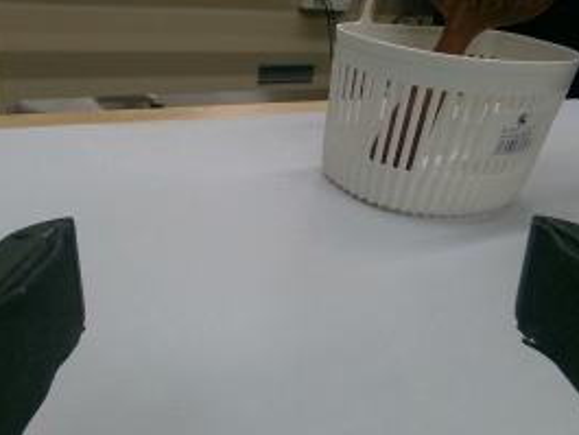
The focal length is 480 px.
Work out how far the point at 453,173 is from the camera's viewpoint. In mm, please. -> 293 mm
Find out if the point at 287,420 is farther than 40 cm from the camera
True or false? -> False
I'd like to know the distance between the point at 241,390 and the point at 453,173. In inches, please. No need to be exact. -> 7 in
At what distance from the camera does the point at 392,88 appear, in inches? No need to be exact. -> 11 in
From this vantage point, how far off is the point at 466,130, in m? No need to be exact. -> 0.28 m
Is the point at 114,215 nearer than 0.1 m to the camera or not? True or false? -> False
